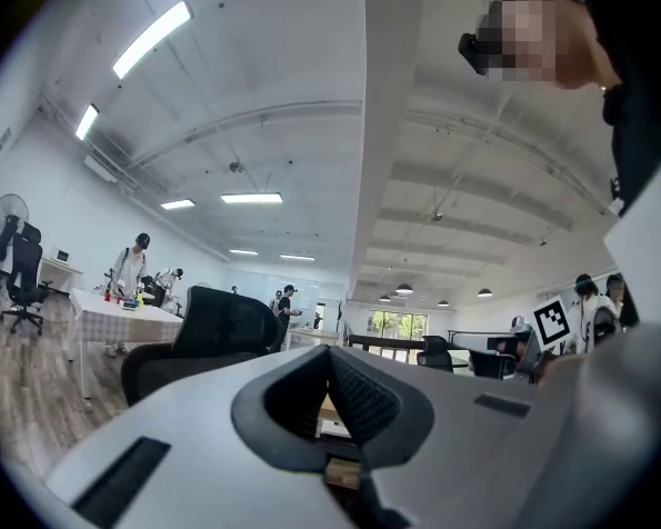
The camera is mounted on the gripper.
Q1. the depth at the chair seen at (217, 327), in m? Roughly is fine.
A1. 0.4

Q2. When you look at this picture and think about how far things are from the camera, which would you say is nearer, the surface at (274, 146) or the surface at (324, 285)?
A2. surface at (274, 146)

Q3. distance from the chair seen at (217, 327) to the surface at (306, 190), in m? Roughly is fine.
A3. 3.7

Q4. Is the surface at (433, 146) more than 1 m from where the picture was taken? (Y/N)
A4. Y

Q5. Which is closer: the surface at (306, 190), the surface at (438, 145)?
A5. surface at (438, 145)

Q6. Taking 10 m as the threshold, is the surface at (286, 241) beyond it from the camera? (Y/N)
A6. N

